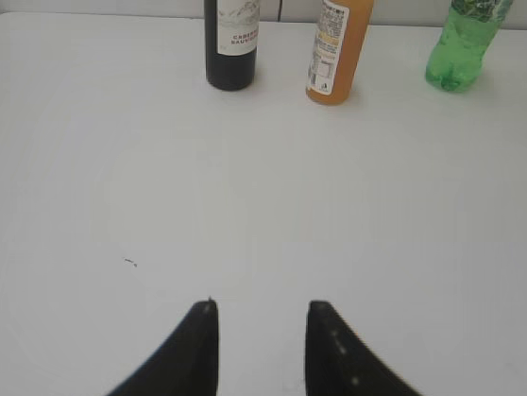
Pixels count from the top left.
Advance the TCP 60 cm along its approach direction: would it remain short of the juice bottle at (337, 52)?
no
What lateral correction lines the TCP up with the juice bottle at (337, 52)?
Should be 8.0 cm right.
